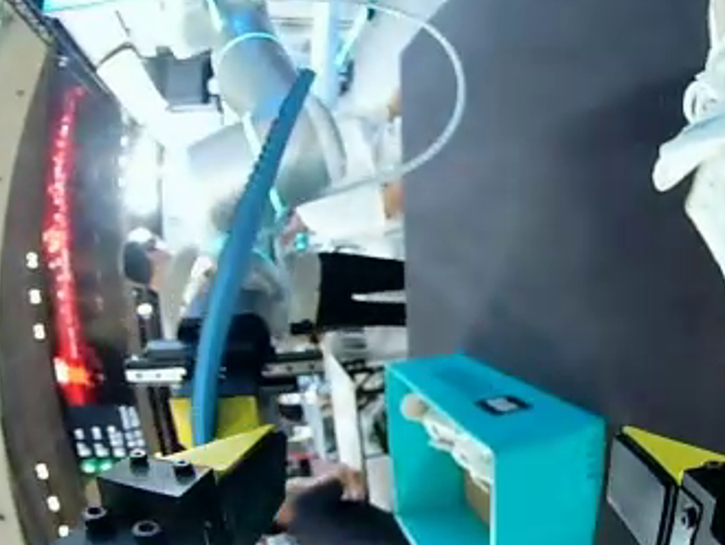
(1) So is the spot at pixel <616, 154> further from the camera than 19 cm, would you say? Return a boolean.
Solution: True
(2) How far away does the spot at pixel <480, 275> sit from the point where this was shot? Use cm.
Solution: Approx. 69 cm
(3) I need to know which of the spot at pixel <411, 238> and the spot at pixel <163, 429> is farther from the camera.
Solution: The spot at pixel <163, 429>
